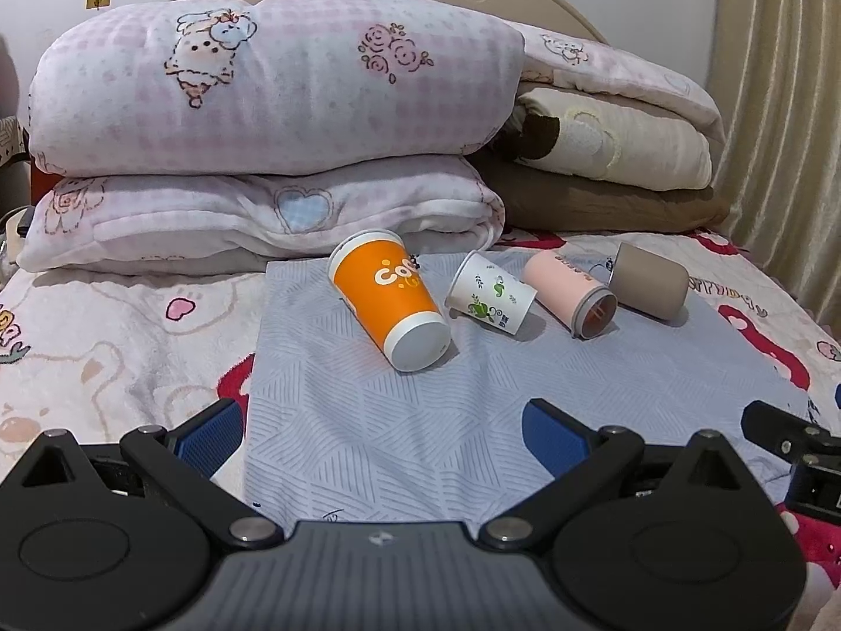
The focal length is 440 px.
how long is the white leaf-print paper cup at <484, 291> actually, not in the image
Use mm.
79 mm.
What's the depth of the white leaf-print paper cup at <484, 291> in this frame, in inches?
16.4 in.
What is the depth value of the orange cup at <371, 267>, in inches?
15.9 in.
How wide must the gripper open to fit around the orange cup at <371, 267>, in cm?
6.8 cm.
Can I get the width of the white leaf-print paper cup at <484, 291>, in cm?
5.5 cm.
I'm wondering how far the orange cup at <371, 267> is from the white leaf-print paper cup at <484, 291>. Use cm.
11.3 cm.
